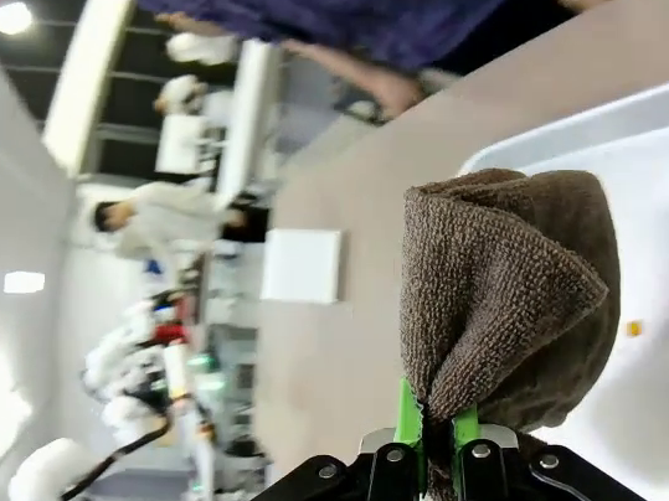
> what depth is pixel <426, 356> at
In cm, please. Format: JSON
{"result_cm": 11.7}
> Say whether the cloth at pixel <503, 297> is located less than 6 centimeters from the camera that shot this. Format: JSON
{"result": false}
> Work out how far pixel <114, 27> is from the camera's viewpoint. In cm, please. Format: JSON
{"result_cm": 488.5}
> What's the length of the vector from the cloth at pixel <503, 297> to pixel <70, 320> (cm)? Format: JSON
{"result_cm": 624.3}
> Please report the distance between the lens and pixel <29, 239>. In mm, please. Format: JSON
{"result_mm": 3851}
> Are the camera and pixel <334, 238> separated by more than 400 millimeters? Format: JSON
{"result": true}
